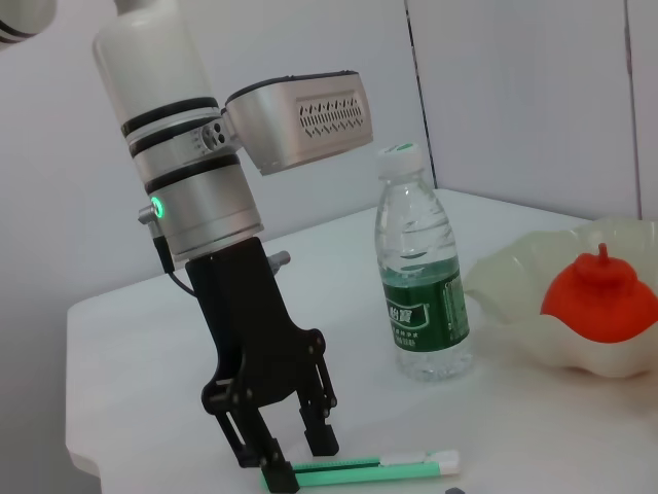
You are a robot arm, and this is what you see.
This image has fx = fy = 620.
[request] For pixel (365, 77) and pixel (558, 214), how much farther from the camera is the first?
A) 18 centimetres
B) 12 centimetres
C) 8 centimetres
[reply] A) 18 centimetres
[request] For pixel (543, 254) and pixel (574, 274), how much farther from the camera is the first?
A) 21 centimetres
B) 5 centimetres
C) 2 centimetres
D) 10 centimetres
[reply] D) 10 centimetres
